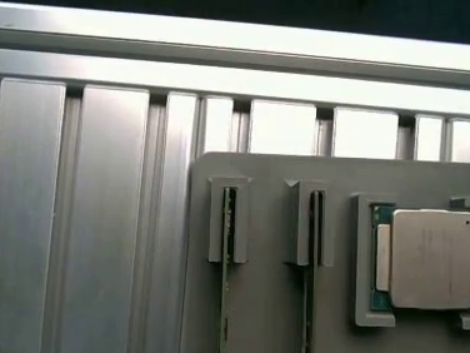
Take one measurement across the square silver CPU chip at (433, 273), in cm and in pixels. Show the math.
Physical size ≈ 4.3 cm
Edge pixels: (433, 210), (433, 309)
Size in the image = 309 - 210 = 99 px
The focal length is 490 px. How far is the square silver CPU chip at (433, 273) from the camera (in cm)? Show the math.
Depth = focal length * physical size / size in the image = 490 * 4.3 / 99 = 21.3 cm
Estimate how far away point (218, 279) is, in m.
0.225
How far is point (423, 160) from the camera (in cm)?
23.0
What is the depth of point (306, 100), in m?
0.236
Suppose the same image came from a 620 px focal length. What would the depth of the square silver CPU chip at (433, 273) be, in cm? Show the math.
Depth = focal length * physical size / size in the image = 620 * 4.3 / 99 = 26.9 cm
